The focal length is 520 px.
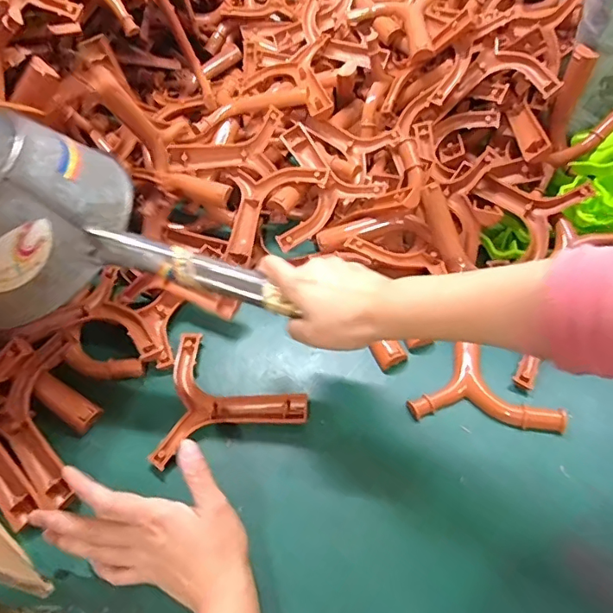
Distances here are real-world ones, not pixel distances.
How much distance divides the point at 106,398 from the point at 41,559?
0.143 metres

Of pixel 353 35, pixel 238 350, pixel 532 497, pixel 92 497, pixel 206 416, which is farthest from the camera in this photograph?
pixel 353 35

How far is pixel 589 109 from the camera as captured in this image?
62.0cm

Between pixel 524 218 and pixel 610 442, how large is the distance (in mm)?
242

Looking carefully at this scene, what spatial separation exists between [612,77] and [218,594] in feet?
2.165

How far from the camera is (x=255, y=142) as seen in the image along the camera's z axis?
2.014ft

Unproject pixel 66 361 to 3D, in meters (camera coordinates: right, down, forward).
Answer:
(-0.241, 0.055, 0.528)

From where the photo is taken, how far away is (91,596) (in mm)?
415

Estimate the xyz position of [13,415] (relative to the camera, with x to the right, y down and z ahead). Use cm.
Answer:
(-27.0, 10.0, 48.8)

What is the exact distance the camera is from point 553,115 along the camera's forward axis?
59.9 centimetres

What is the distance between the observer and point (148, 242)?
1.432ft

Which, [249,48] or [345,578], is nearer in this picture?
[345,578]

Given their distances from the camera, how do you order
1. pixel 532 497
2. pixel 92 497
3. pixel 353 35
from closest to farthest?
pixel 92 497
pixel 532 497
pixel 353 35

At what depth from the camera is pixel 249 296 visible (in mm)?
431

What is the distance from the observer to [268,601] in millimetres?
402

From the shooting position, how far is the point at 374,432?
1.555ft

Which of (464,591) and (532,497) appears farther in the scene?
(532,497)

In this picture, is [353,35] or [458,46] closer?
[458,46]

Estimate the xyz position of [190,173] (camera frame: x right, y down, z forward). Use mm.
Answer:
(-137, -157, 612)

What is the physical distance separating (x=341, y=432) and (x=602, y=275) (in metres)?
0.267

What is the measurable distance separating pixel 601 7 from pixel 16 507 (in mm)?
723

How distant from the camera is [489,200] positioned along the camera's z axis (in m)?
0.568

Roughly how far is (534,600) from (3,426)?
1.538 ft
